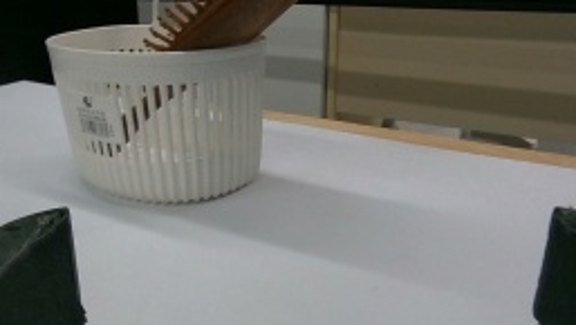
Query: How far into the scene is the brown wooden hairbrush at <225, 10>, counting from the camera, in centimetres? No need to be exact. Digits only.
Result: 27
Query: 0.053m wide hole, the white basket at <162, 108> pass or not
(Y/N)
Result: N
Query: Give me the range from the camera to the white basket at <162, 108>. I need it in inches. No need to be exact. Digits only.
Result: 12
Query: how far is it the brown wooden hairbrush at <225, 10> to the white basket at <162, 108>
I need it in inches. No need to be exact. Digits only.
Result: 3
